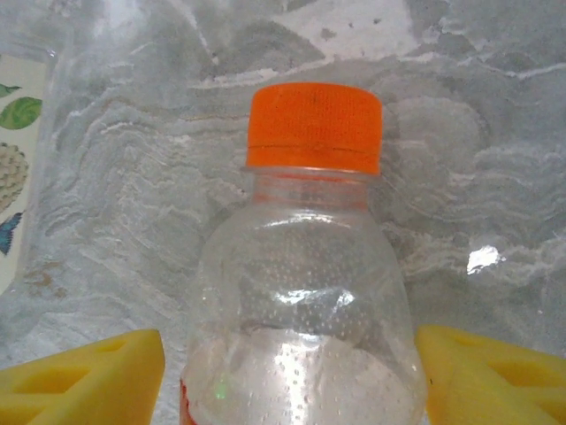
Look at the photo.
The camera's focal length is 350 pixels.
range to the spot at pixel <354, 76> = 0.094 m.
farther target (the spot at pixel <97, 42>, the spot at pixel <158, 405>) = The spot at pixel <158, 405>.
distance from camera to the spot at pixel <508, 139> = 0.091 m.
viewer distance to the spot at pixel <305, 105> = 0.080 m.
